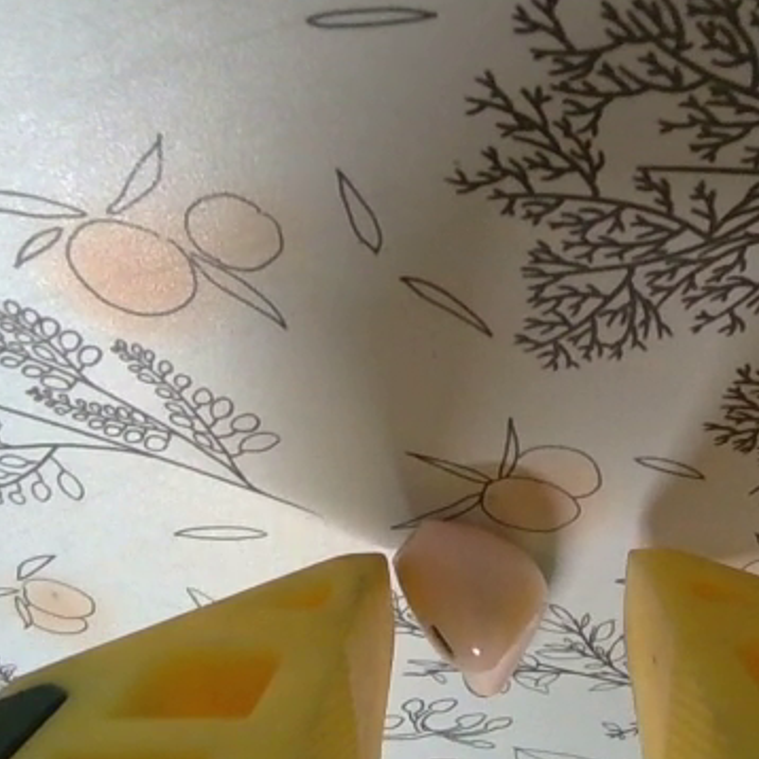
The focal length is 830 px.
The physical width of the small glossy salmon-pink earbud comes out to 0.7 inches.
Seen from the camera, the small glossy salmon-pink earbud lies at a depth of 3.6 inches.
